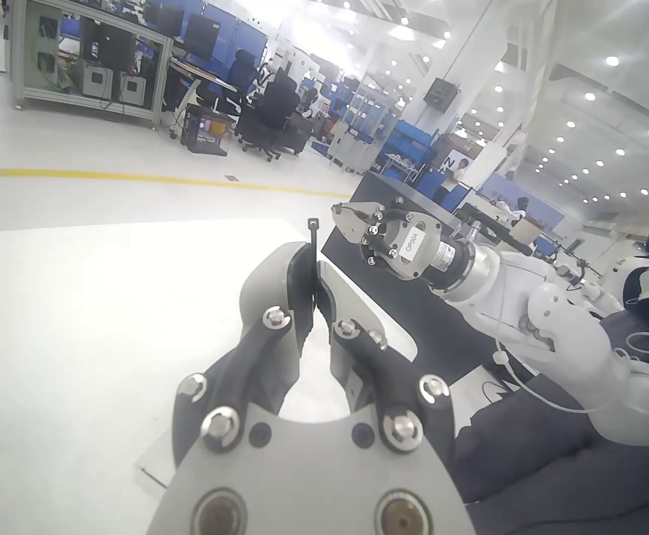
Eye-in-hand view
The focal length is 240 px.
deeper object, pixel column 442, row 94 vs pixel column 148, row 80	pixel column 442, row 94
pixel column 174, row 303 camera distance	1.4 ft
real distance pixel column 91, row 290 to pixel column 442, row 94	25.8 ft
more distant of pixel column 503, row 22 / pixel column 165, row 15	pixel column 503, row 22
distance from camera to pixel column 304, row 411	1.2 ft
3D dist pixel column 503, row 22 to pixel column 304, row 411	29.3 ft
